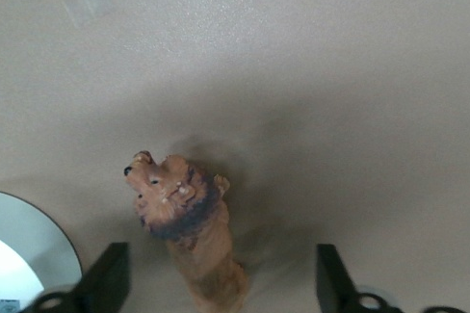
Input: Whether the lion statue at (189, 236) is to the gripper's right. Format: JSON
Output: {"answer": false}
